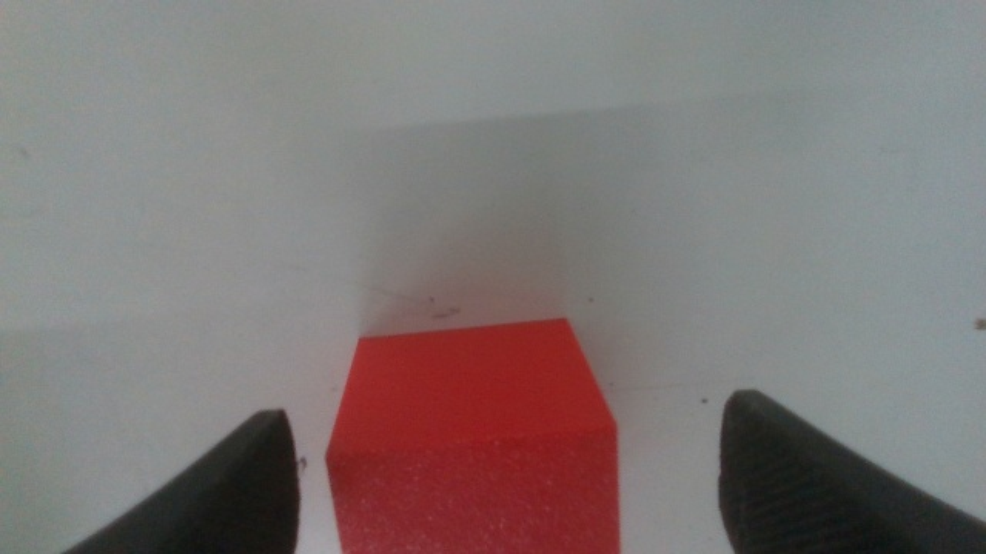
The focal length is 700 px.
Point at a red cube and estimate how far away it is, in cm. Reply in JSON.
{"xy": [473, 447], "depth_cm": 12.0}
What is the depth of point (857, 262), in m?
0.170
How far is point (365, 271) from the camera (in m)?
0.157
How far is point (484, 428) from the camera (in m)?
0.124
